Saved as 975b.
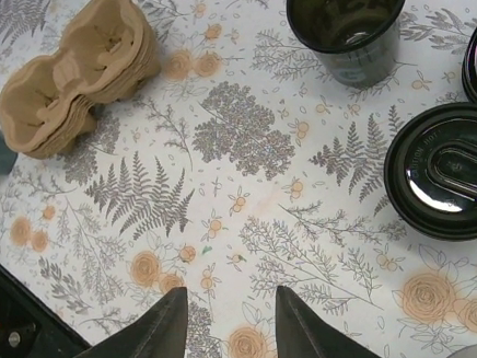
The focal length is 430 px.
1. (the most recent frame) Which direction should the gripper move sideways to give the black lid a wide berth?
left
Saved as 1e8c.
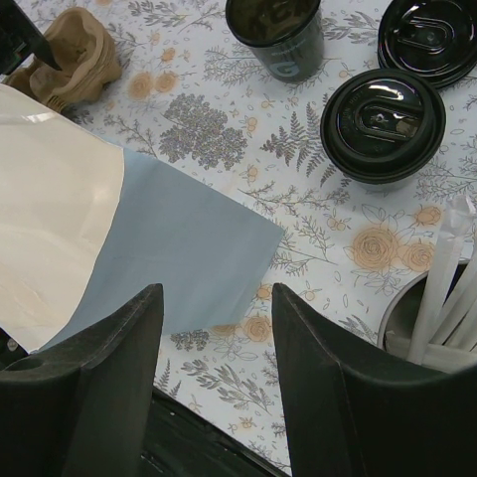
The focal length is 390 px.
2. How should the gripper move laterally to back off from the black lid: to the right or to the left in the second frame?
left
